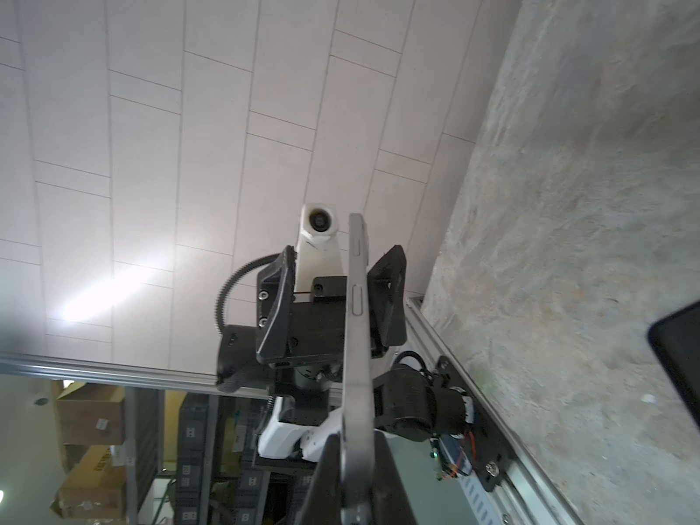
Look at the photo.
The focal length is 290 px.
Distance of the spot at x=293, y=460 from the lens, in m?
0.496 meters or so.
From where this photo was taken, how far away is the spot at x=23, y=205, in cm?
It's roughly 57.6 centimeters from the lens.
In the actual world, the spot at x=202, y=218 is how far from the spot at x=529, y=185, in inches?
roughly 23.5 inches
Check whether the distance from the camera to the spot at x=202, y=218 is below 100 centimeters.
yes
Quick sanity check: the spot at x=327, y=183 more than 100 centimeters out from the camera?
no
